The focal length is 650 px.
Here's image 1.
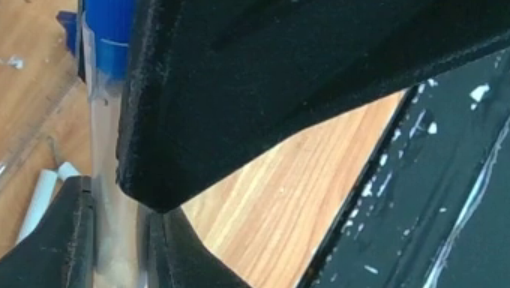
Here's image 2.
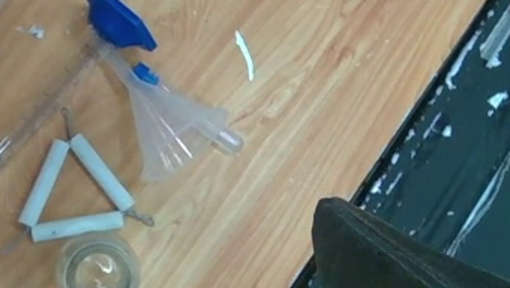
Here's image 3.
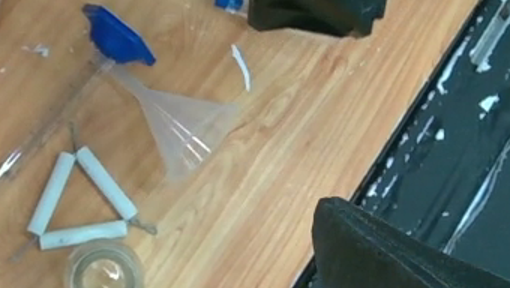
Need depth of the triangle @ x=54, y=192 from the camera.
0.391 m
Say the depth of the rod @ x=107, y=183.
0.404 m
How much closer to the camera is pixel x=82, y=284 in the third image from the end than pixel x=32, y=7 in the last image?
0.329 m
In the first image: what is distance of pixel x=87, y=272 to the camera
0.091 m
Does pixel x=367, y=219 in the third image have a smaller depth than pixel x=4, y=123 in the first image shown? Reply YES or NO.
YES
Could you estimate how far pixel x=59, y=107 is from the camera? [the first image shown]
0.392 m
